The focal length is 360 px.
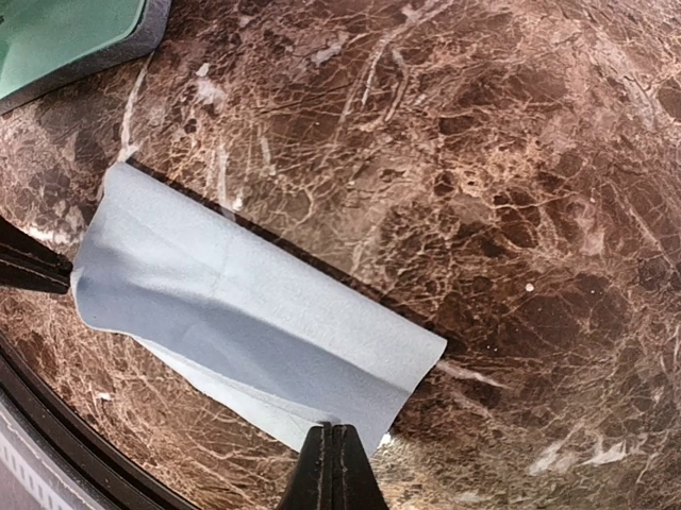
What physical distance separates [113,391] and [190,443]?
0.146 feet

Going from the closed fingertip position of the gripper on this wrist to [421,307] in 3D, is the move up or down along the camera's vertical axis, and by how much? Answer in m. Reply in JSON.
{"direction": "up", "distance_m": 0.036}

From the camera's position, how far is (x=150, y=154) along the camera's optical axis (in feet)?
0.415

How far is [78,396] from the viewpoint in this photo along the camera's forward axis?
14.5 cm

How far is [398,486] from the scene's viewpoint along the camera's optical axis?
4.47 inches

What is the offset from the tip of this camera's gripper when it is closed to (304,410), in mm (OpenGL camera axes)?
(-9, -1, -22)

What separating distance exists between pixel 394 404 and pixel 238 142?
0.102 metres

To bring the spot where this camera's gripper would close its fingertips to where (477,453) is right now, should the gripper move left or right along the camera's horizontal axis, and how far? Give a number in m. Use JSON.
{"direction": "right", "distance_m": 0.051}

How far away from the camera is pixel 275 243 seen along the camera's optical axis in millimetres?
117

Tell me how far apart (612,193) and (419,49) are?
0.261 feet

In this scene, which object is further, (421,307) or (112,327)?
(112,327)

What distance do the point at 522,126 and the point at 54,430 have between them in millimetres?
268

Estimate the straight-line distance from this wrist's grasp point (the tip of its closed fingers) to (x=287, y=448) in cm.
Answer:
3.7

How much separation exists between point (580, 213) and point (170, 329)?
14.7 centimetres

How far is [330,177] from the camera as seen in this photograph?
0.370 ft

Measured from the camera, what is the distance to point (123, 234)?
0.419 feet

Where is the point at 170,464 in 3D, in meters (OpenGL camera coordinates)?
(-0.071, -0.093, -0.134)

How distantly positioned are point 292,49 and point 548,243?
4.21 inches

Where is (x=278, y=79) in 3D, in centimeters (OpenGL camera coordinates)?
(-1.8, 6.1, -11.4)

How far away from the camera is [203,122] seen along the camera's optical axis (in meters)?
0.121

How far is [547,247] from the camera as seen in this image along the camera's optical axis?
0.328 ft

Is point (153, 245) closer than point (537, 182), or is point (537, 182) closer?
point (537, 182)

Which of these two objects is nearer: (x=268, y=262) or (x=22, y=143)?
(x=268, y=262)

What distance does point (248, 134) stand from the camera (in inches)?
4.63

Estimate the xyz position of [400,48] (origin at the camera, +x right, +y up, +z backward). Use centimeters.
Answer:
(2.3, 6.8, -10.5)
